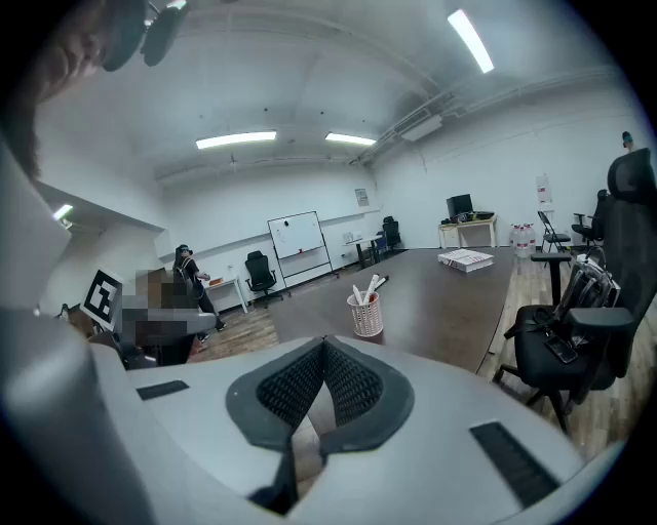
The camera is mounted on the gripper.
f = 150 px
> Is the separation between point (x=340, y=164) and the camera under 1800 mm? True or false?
False.
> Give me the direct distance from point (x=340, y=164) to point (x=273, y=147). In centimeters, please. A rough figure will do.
Best guess: 220 cm.
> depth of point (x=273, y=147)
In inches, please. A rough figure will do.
Somewhere near 116 in.
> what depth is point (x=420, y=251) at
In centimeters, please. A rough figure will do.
I'd estimate 113 cm.
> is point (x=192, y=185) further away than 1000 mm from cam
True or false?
True.
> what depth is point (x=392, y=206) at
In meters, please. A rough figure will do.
The depth is 4.51 m.
